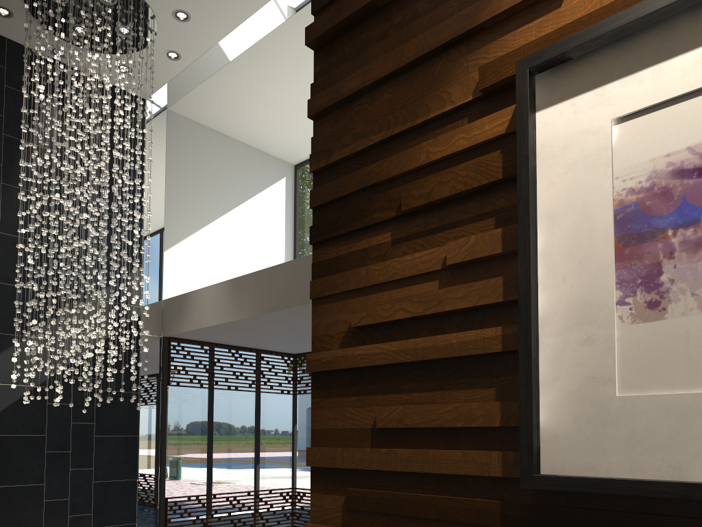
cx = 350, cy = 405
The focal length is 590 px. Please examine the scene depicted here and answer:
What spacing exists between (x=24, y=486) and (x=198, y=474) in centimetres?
223

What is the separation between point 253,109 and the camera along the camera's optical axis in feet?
26.5

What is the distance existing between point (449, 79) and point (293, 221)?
8842mm

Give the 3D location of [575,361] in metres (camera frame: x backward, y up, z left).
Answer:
(-0.99, 0.07, -0.38)

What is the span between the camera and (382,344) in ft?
4.30

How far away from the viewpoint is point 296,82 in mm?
7447

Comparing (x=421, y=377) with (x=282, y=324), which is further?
(x=282, y=324)

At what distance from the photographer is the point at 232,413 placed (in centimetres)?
868

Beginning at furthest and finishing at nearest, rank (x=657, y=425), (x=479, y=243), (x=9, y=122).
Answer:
(x=9, y=122), (x=479, y=243), (x=657, y=425)

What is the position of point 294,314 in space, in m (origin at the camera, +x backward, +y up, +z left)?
(-6.42, 0.99, 0.61)

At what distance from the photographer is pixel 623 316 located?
37.2 inches

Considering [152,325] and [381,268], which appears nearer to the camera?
[381,268]

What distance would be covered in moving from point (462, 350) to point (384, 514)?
0.40m

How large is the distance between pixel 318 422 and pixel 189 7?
6.50 meters

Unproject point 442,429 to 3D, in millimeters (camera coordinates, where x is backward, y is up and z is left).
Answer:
(-1212, -48, -188)

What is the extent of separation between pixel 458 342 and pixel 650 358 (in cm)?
36

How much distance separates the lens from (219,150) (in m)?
8.67

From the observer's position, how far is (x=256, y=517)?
8865mm

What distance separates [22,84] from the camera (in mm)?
6750

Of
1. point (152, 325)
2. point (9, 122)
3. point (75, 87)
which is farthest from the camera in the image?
point (152, 325)

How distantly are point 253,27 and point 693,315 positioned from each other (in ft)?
23.1

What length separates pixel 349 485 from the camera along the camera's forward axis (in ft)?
4.54

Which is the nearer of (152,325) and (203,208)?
(152,325)
